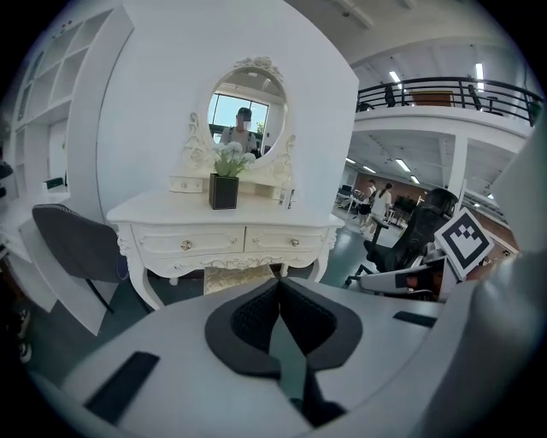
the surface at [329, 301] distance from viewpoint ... 7 centimetres.
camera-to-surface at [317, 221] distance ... 54 centimetres.
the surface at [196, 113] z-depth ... 47 centimetres.
